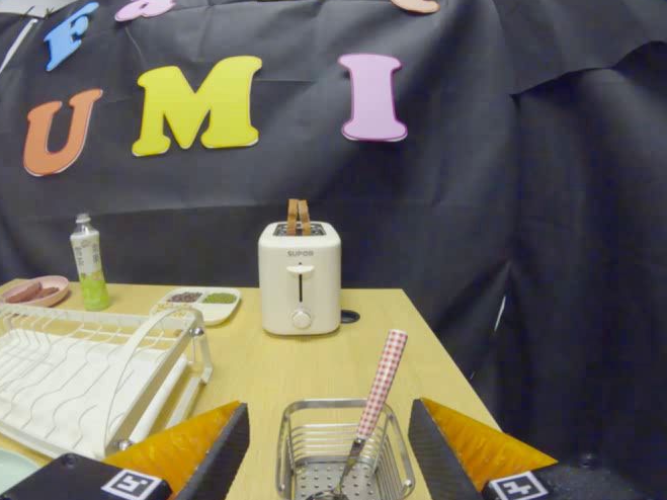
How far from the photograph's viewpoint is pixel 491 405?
33.53 inches

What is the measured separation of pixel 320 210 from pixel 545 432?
891mm

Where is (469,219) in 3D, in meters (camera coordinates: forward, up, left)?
(0.863, 0.106, -0.380)

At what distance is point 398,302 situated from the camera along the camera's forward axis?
69.4 centimetres

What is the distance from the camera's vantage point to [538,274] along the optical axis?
73.3 cm

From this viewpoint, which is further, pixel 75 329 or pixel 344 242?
pixel 344 242

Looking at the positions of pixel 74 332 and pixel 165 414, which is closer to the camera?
pixel 165 414

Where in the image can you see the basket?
(343, 469)

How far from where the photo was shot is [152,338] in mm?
441

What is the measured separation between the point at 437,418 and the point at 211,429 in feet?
0.312

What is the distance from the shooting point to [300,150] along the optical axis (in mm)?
794

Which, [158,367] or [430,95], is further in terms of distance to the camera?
[430,95]

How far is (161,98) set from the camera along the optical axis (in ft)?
2.347

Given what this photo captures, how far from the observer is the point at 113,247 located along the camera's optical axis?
785 mm

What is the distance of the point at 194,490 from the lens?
0.063m

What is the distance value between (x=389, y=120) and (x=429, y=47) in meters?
0.338

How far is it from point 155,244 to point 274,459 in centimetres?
75.3

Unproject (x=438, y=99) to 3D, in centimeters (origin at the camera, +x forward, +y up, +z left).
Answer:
(79.6, 49.6, -29.2)
